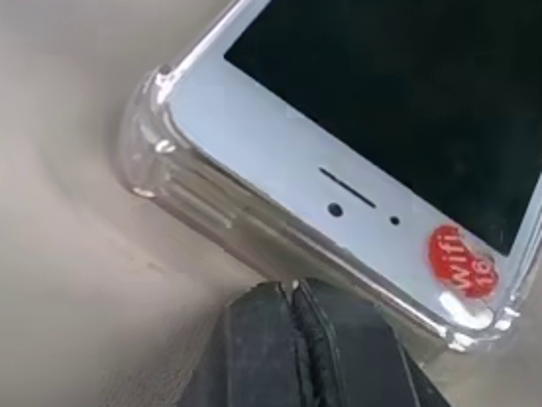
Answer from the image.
How far away from the viewer does the red sticker near (x=460, y=262) sit (cm)?
Answer: 10.9 centimetres.
How far from the camera would you say the spot at (x=183, y=229) is (cm)?
Answer: 10.8 centimetres.
Tell me the distance from the viewpoint to the spot at (x=503, y=115). In cm, please.
Answer: 12.7 centimetres.
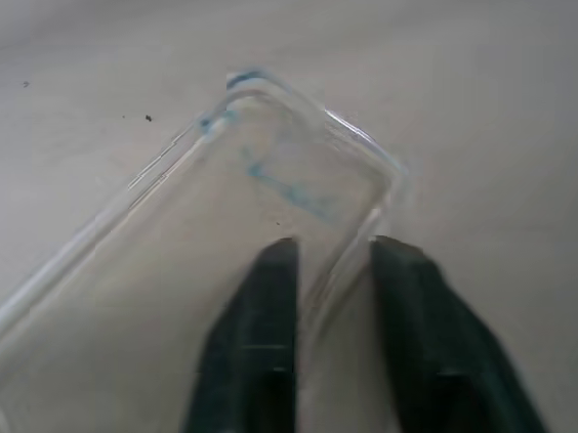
How far away from the viewer does the spot at (x=254, y=342) sit (cm)?
Answer: 6.4 centimetres.
How far from the camera would you say the spot at (x=253, y=37) is (cm)?
Answer: 12.3 centimetres.
Tell me the distance from the viewpoint to the spot at (x=247, y=192). In cm, please.
Answer: 10.9 centimetres.
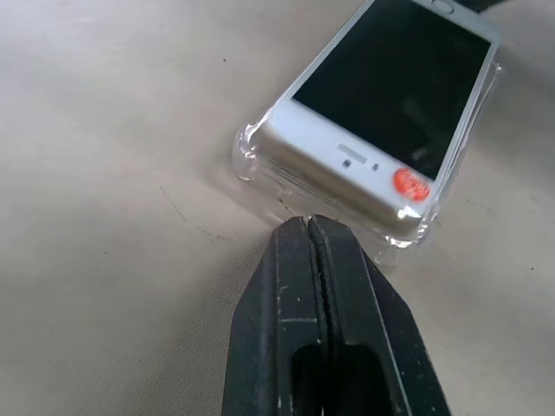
How far away from the viewer does the spot at (x=215, y=78) sit (cm)?
Answer: 12.8 centimetres.
How far from the camera would you say the spot at (x=448, y=199) is (cm)?
Answer: 12.1 centimetres.
Tell me the distance from the viewpoint to the spot at (x=37, y=393). In cm, please.
Answer: 7.6 centimetres.
